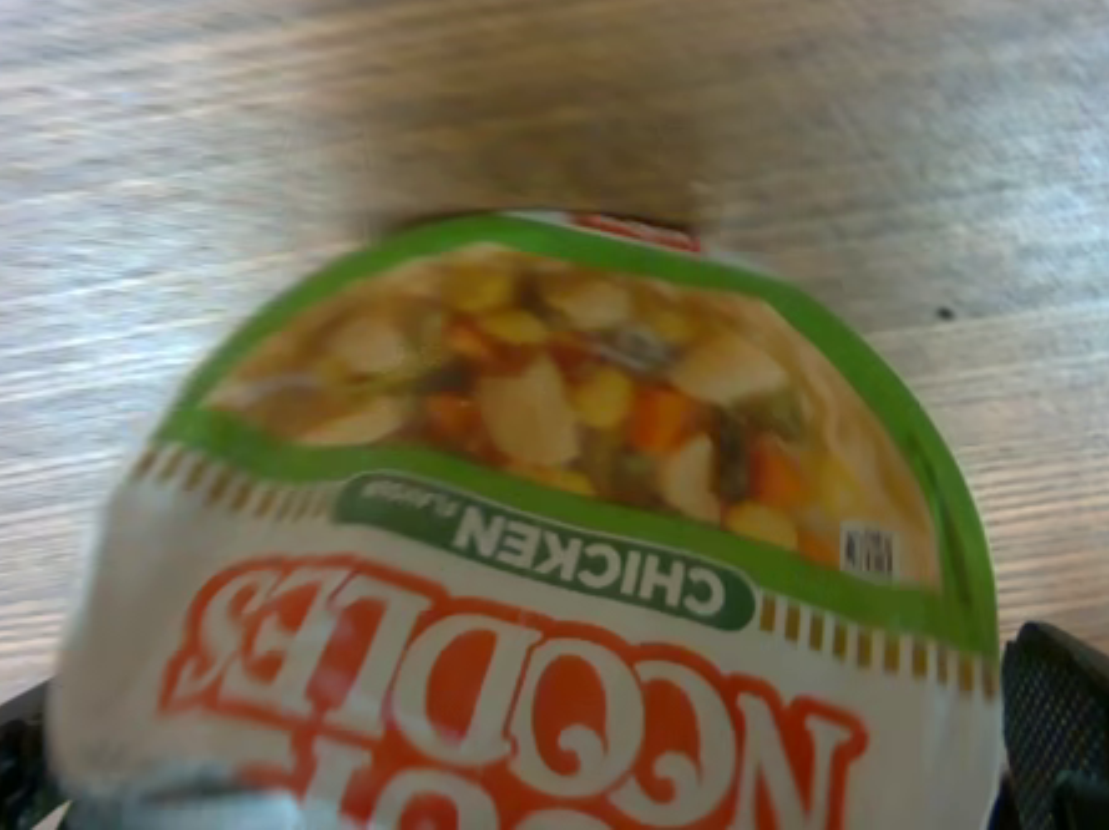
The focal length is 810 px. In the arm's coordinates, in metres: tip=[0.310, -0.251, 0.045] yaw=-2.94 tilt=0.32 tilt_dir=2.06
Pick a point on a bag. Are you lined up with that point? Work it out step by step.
Bag: pixel (542, 577)
Spot straight below the gripper: (568, 361)
Offset right in the image ≈ -0.005 m
Offset up in the image ≈ 0.030 m (measured parallel to the ground, though from here the point appears below the landing spot)
Image right, in the arm's axes = (cos(yaw), sin(yaw)) = (cos(-2.94), sin(-2.94)) = (-0.980, -0.200)
Image up, in the arm's axes = (-sin(yaw), cos(yaw)) = (0.200, -0.980)
Move = offset right × image right + offset up × image up = -0.005 × (-0.980, -0.200) + 0.030 × (0.200, -0.980) = (0.011, -0.028) m
Target = tip + move = (0.310, -0.251) + (0.011, -0.028) = (0.321, -0.279) m
Length of the move = √(0.011² + (-0.028)²) = 0.030 m
Lined up (within 0.02 m)? 0.030 ≥ 0.02, so no
